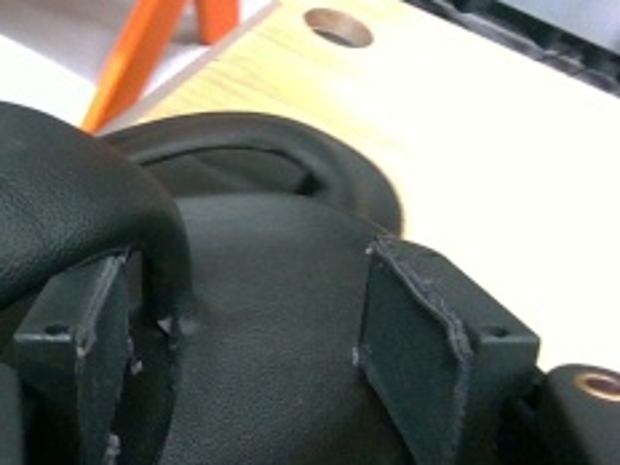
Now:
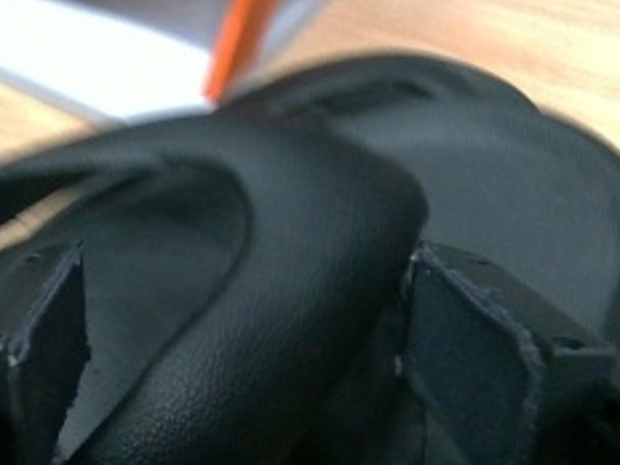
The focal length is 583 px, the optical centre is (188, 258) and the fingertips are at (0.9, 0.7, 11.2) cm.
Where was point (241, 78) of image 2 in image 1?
[121, 117]
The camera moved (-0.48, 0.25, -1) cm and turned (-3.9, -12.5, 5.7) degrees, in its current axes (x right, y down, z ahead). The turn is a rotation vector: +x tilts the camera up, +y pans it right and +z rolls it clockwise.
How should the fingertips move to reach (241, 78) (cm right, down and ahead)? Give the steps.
In image 1: (121, 117)
Lens distortion: small
Without the rotation = (121, 117) rotated by (3.9, 12.5, -5.7) degrees = (233, 76)
Parallax in x = 233 − 241 = -8 px, too small to triangulate
Depth ≈ 27.3 cm
Right of the camera = (x − centre x) × depth ÷ focal length = (241 − 188) × 27.3 ÷ 583 = 2.5 cm
Down from the camera = (y − centre y) × depth ÷ focal length = (78 − 258) × 27.3 ÷ 583 = -8.4 cm
Offset = (right, down, depth) − fingertips = (2.5, -8.4, 27.3) − (0.9, 0.7, 11.2) = (1.6, -9.1, 16.1) cm
If I closed now, would that point be between the fingertips? no
